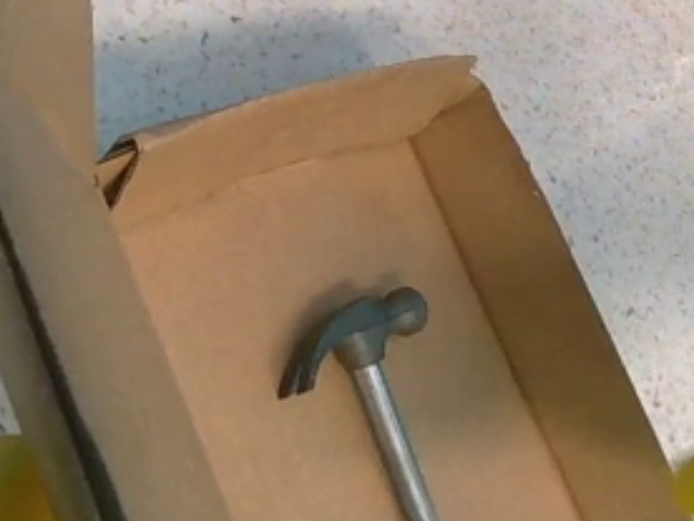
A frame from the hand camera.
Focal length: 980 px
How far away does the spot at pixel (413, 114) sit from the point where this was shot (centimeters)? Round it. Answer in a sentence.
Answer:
Relative to the camera, the spot at pixel (413, 114) sits at a depth of 39 centimeters.
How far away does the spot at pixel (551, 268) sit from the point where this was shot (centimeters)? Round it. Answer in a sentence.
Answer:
Relative to the camera, the spot at pixel (551, 268) sits at a depth of 39 centimeters.
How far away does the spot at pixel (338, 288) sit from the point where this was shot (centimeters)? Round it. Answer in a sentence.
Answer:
Relative to the camera, the spot at pixel (338, 288) sits at a depth of 37 centimeters.
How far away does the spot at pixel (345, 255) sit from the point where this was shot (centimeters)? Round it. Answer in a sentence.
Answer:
Relative to the camera, the spot at pixel (345, 255) sits at a depth of 38 centimeters.
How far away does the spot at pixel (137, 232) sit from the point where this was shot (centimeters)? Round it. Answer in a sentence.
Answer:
Relative to the camera, the spot at pixel (137, 232) sits at a depth of 33 centimeters.
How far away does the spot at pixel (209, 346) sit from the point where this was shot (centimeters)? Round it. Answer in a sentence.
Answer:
Relative to the camera, the spot at pixel (209, 346) sits at a depth of 33 centimeters.
